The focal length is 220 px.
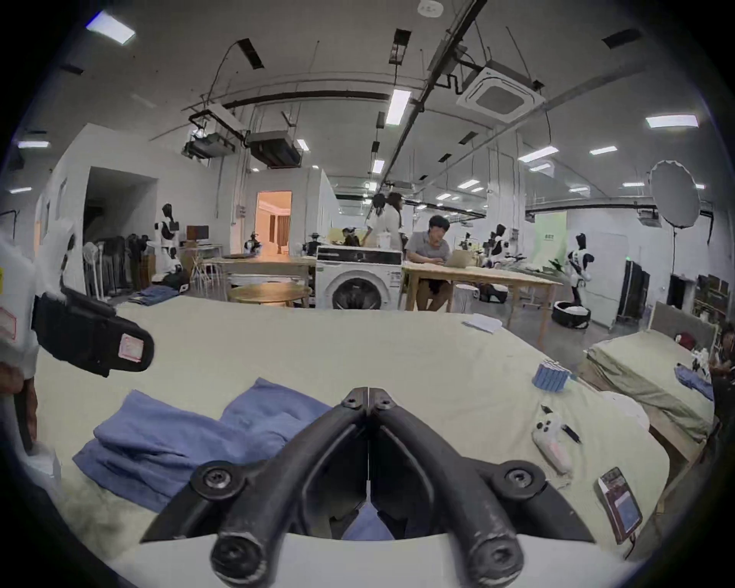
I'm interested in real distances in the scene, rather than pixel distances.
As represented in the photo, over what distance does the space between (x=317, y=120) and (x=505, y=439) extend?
26.844 feet

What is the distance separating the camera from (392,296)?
4.967 ft

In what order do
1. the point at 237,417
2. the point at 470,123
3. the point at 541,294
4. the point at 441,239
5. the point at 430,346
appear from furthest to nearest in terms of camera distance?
the point at 470,123 > the point at 541,294 > the point at 441,239 > the point at 430,346 > the point at 237,417

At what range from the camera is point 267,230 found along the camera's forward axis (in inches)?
251.80

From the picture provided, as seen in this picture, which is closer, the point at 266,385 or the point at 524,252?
the point at 266,385

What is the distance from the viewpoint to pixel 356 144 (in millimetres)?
7081

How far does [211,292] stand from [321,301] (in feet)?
9.822

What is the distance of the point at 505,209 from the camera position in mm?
5374

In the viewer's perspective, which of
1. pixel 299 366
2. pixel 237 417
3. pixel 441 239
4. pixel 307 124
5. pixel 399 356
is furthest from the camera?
pixel 307 124

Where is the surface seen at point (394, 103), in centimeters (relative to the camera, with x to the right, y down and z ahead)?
(45.8, -323.3, 274.6)

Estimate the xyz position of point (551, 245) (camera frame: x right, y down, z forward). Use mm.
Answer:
(3986, -1042, 3528)

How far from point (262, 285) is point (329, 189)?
20.805 ft

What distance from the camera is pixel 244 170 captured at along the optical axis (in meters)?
5.063

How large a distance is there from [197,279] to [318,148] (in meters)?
6.565

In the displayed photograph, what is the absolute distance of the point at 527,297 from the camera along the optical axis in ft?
13.071

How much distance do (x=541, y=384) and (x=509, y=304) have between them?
13.739 feet

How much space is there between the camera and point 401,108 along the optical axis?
9.492 ft

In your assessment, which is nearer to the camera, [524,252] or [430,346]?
[430,346]

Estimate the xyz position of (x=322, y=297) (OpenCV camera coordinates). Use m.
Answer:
(-0.314, 0.024, 1.485)

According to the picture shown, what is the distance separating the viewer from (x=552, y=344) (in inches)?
77.78

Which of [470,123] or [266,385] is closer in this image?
[266,385]

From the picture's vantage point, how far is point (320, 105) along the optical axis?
470.8 centimetres

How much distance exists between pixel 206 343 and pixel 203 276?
4.296 metres
